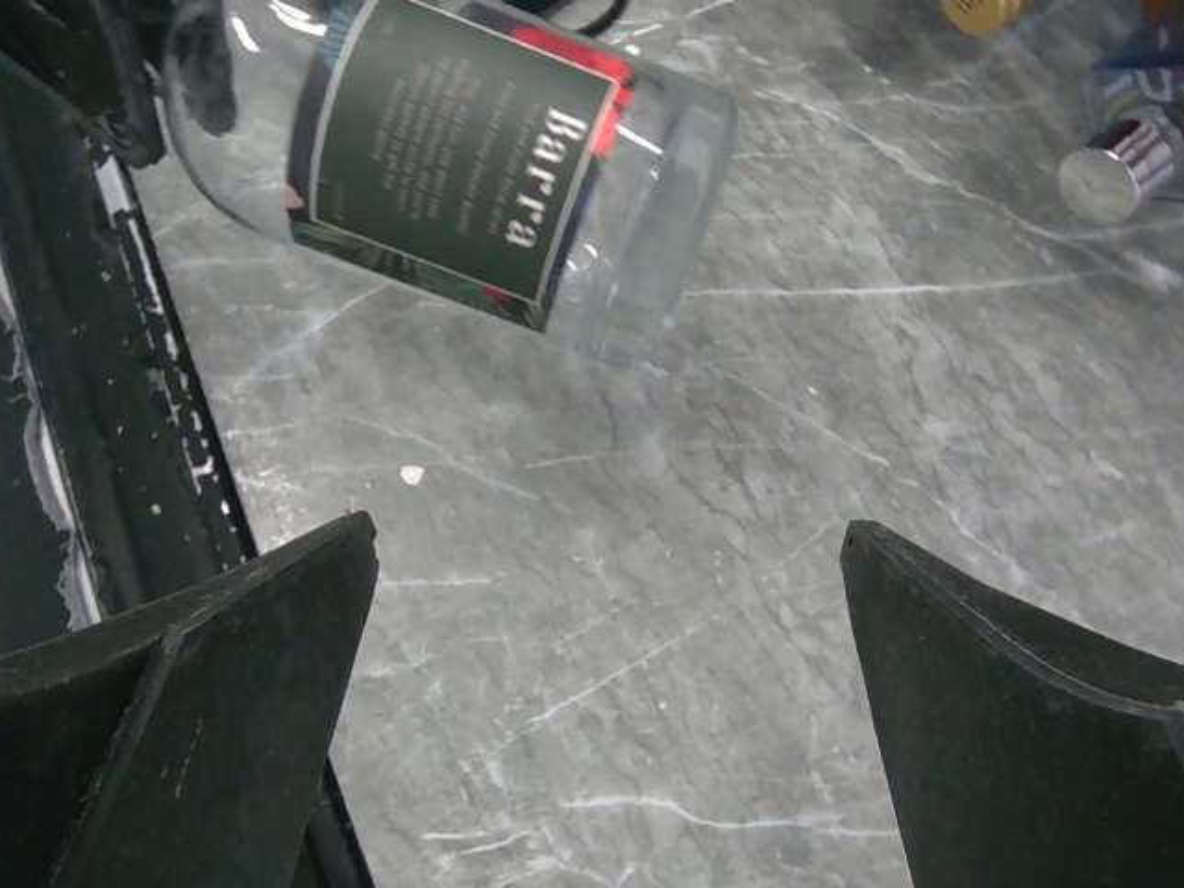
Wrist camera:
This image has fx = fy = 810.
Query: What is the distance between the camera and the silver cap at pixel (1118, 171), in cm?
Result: Somewhere near 30.3cm.
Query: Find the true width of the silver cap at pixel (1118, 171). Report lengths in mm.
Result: Around 31mm, I'd say.
